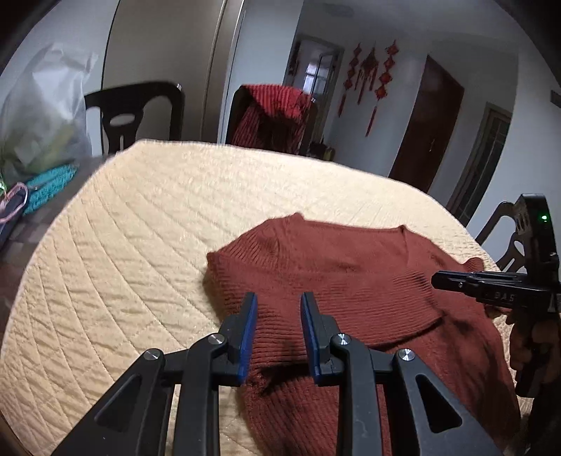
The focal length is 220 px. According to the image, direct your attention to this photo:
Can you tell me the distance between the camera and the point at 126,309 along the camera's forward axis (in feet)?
0.449

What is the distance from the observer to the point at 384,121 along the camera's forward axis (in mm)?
2057

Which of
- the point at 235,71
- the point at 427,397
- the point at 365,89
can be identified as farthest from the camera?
the point at 365,89

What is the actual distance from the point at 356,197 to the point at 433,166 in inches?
120.85

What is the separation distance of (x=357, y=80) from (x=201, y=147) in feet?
10.245

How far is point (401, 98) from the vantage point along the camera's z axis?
68.03 inches

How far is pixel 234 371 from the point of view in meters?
0.068

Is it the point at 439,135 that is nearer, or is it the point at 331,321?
the point at 331,321

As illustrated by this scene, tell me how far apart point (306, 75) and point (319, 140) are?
119.7 cm

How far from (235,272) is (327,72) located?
152.47 inches

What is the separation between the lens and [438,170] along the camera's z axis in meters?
2.396

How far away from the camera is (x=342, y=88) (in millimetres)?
2692

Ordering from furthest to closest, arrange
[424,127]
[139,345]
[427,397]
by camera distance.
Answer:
1. [424,127]
2. [139,345]
3. [427,397]

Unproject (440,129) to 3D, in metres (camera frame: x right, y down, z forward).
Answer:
(2.216, -1.542, 2.027)

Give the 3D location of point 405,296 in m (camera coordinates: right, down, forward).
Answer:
(0.137, 0.058, 0.199)

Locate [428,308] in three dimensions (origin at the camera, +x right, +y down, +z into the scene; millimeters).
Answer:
(169, 72, 191)

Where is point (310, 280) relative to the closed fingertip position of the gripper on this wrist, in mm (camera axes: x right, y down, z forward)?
(31, 0, 67)

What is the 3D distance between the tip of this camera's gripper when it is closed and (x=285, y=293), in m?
0.047

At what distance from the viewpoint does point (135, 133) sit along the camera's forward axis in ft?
1.621

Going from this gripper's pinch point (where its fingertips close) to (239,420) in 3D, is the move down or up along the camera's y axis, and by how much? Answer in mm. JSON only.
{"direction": "down", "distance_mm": 75}

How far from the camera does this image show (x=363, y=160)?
252.7 centimetres

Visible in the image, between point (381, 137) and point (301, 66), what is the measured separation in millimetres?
1758

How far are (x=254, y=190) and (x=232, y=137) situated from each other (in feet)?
2.376

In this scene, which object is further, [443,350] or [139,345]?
[443,350]

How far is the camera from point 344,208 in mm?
341

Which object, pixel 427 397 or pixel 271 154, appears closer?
pixel 427 397

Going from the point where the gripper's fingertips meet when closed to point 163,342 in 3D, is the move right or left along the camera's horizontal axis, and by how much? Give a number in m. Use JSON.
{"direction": "left", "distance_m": 0.081}
